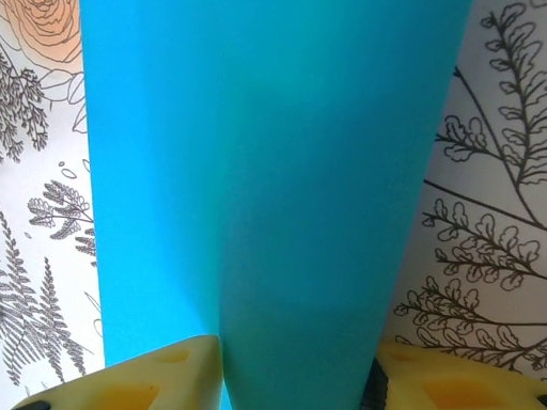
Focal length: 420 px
depth of the surface at x=514, y=312 ... 2.8in
depth at the surface at x=436, y=119 ... 2.6in
deeper object, the surface at x=202, y=270 vs the surface at x=514, y=398 ... the surface at x=202, y=270
farther target (the surface at x=512, y=332, the surface at x=21, y=50) ... the surface at x=21, y=50
camera-to-surface at x=513, y=353 distance ... 2.9in
the surface at x=21, y=50 / the surface at x=436, y=119 distance ... 4.2in
